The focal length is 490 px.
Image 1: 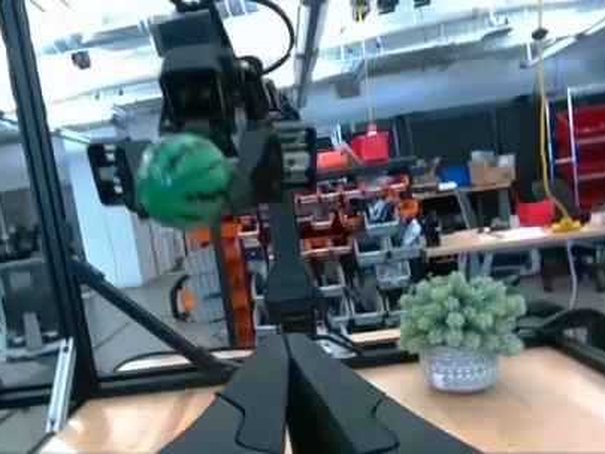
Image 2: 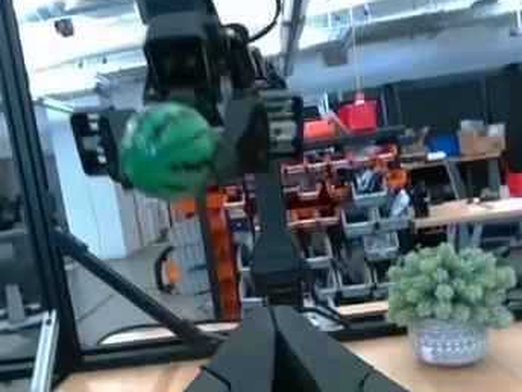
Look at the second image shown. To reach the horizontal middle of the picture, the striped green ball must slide right.
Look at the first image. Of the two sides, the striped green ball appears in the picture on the left.
